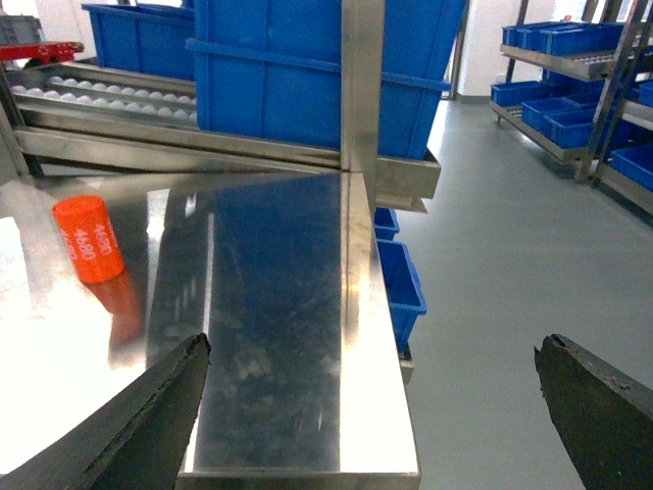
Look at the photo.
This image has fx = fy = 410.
[request] Need to know how long the capacitor is before moving on. Report lengths in centimeters.
[reply] That's around 9.4 centimetres.
[request] What's the range from the camera to the capacitor (centimeters)?
[reply] Depth: 41.1 centimetres.
